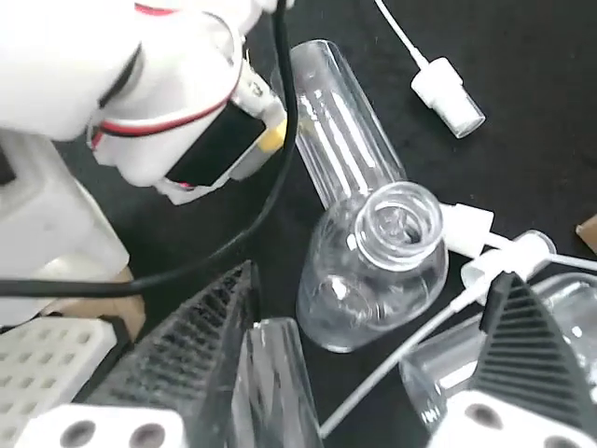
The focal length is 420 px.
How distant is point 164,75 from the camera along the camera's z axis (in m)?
0.119

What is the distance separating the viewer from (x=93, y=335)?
0.613ft

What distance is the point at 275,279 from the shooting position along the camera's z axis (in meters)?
0.215

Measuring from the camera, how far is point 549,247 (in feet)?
0.726

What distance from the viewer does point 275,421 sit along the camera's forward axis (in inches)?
6.63

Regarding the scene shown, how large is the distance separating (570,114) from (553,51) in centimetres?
5.7

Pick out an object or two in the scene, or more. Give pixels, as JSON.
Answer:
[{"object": "upright open-necked bottle", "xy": [382, 262]}]

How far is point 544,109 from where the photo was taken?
27.2 centimetres

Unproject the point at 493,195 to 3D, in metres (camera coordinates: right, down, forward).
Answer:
(0.112, -0.013, 0.238)

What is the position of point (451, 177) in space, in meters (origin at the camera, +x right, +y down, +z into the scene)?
(0.090, -0.024, 0.243)

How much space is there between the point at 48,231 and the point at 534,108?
279 mm

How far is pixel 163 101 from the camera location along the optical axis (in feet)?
0.400

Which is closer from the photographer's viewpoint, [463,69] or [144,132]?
[144,132]

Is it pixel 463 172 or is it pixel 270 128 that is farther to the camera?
pixel 463 172

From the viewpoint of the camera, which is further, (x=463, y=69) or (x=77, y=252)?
(x=463, y=69)

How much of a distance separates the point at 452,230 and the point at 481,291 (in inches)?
1.29

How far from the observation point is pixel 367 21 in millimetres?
295

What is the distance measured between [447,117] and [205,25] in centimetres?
17.0
